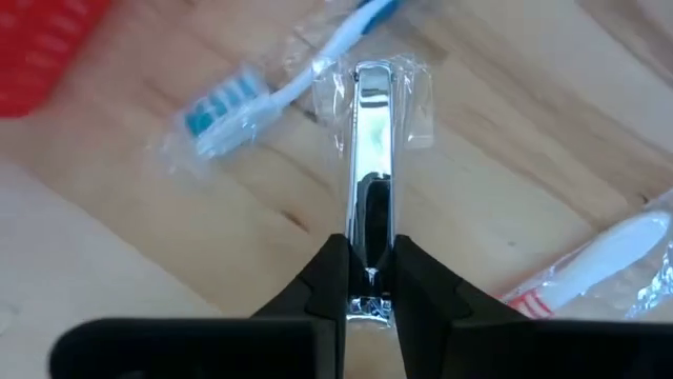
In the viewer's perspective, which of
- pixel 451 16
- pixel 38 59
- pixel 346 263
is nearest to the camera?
pixel 346 263

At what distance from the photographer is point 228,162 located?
5.07 inches

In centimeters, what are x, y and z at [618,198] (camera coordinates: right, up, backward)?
(11.3, -0.3, -13.6)

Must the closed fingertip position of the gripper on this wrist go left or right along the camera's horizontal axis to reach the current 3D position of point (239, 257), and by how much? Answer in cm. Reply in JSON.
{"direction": "left", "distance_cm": 4.8}

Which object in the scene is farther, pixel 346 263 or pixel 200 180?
pixel 200 180

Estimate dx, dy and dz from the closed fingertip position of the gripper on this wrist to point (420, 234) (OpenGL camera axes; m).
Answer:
(0.022, 0.002, -0.024)

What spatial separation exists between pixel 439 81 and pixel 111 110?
12.4cm

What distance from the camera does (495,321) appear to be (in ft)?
0.188

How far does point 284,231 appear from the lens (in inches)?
5.15

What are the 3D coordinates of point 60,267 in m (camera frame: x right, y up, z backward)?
(-0.105, -0.029, -0.128)

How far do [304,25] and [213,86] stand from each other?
4.1cm

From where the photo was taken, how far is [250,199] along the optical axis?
13.0cm

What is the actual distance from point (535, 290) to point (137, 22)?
0.598 feet

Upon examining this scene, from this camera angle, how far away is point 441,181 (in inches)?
5.22

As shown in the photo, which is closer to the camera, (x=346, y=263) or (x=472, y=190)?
(x=346, y=263)

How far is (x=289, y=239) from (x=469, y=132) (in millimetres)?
81

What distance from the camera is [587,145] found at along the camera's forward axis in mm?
135

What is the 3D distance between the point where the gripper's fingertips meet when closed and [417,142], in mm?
48

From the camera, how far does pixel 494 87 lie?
13.2 centimetres

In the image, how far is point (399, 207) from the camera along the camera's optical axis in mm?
132

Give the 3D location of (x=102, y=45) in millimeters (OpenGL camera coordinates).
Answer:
(-87, 54, -125)

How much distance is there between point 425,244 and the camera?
0.133m

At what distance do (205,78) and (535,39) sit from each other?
128 mm

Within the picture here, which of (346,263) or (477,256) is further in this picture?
(477,256)

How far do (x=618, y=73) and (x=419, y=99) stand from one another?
81mm

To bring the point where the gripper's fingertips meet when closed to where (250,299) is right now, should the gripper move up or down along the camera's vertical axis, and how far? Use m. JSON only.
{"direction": "down", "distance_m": 0.023}

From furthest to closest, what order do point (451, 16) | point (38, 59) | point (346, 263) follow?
point (451, 16) → point (38, 59) → point (346, 263)
